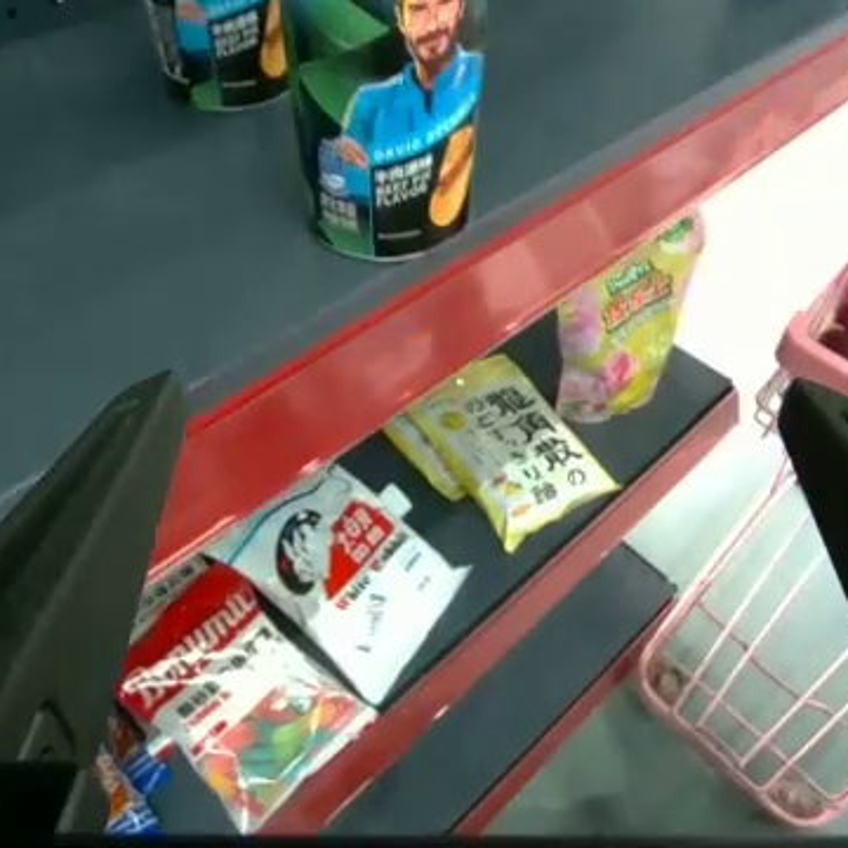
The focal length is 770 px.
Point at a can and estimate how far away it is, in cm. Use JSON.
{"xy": [387, 55], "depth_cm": 23.4}
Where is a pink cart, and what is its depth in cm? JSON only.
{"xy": [747, 637], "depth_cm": 110.0}
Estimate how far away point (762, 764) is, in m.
1.000
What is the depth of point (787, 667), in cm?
108.3
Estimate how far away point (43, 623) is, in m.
0.080
